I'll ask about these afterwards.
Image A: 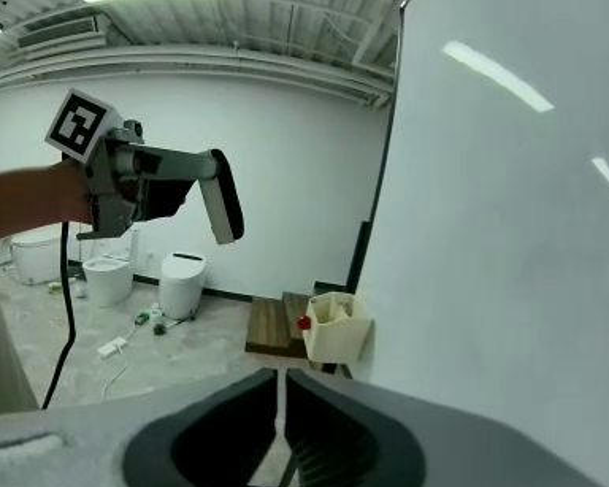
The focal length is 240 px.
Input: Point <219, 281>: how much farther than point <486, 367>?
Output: The camera's distance to point <219, 281> is greater than its distance to point <486, 367> by 239.2 cm.
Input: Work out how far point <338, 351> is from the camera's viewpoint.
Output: Measured from the camera, point <338, 351> is 41.5 cm away.
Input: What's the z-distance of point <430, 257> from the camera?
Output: The estimated depth of point <430, 257> from the camera is 30.4 cm.
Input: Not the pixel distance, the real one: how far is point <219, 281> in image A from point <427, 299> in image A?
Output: Straight-line distance, point <219, 281> in image A to point <427, 299> in image A: 256.8 cm.
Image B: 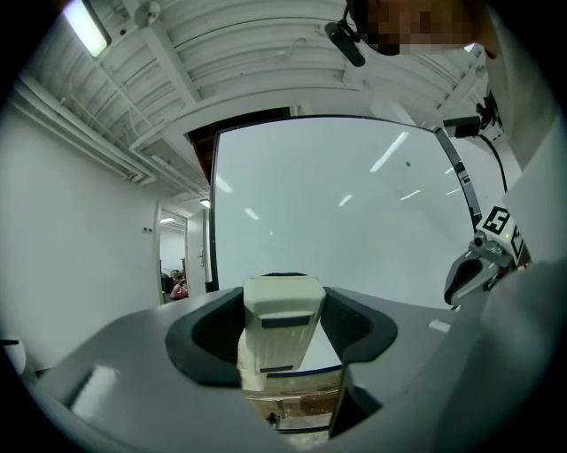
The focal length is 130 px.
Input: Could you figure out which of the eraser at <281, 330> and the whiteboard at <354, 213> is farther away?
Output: Comparing how far the eraser at <281, 330> and the whiteboard at <354, 213> are from the camera, the farther is the whiteboard.
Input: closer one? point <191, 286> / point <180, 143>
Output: Weighing point <191, 286> against point <180, 143> for camera distance, the nearer is point <180, 143>.
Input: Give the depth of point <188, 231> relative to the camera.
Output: The distance between the lens and point <188, 231> is 279.3 cm.
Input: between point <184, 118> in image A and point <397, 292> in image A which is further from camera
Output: Of point <184, 118> in image A and point <397, 292> in image A, the one farther from the camera is point <184, 118> in image A.
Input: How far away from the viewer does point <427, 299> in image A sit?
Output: Seen from the camera, point <427, 299> in image A lies at a depth of 29.2 cm.
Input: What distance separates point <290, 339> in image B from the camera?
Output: The distance between the lens and point <290, 339> in image B is 6.4 cm.
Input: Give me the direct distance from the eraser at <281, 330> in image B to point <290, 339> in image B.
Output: The actual distance between the eraser at <281, 330> in image B and point <290, 339> in image B is close to 1.1 cm.
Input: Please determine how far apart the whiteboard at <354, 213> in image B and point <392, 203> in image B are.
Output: Between the whiteboard at <354, 213> in image B and point <392, 203> in image B, the distance is 15.1 cm.
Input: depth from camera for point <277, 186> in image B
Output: The depth of point <277, 186> in image B is 38.8 cm.
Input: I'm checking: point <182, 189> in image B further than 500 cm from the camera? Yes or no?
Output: No
